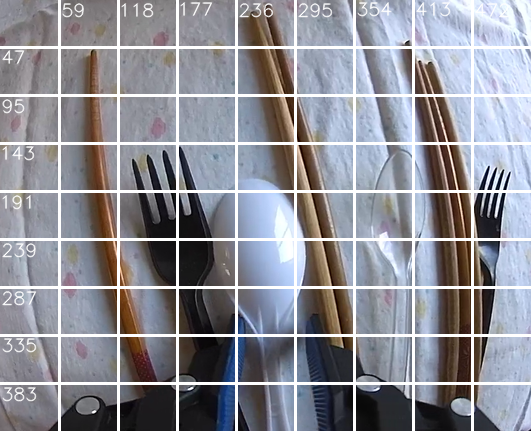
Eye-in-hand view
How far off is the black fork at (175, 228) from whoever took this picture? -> Depth: 12.5 cm.
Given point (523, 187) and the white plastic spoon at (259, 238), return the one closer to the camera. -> The white plastic spoon at (259, 238), it seems.
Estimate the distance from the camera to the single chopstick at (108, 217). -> It's 12.1 cm away.
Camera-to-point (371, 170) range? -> Maybe 13.9 cm.
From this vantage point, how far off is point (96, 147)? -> Depth: 12.4 cm.
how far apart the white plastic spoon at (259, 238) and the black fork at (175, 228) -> The distance is about 3.5 cm.
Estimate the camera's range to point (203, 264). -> I'd estimate 12.5 cm.
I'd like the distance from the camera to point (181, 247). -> Approximately 12.5 cm.
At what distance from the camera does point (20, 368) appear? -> That's 10.9 cm.
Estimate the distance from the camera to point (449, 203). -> It's about 13.9 cm away.
